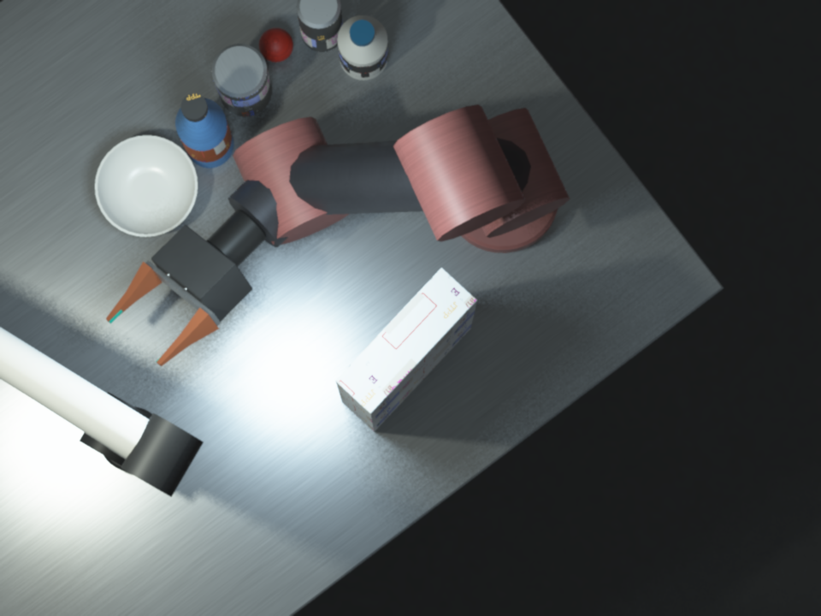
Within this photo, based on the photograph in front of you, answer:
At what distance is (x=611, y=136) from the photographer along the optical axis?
370.2cm

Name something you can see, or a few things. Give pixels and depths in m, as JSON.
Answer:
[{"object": "ball", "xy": [275, 44], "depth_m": 3.005}]

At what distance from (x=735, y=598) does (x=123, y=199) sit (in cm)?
117.3

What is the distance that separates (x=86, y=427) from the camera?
252.5 centimetres

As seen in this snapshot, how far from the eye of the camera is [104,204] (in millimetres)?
2990

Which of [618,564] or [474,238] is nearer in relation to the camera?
[474,238]

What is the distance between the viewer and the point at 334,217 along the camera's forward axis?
289.0cm

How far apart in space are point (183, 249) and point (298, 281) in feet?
0.687

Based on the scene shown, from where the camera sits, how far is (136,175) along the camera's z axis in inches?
119.03

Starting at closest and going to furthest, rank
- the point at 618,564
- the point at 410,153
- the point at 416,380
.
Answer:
the point at 410,153, the point at 416,380, the point at 618,564

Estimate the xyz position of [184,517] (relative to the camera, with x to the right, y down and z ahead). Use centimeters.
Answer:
(-27.6, 25.5, 297.6)

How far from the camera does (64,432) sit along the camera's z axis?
117.67 inches

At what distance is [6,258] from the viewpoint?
301.5cm

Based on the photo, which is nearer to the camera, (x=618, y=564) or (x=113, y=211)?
(x=113, y=211)

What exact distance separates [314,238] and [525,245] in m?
0.262

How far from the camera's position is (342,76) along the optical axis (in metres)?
3.044

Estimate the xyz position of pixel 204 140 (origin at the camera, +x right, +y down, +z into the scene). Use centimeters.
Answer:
(-24.3, -19.7, 288.0)

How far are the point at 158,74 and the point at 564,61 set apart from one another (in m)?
0.872
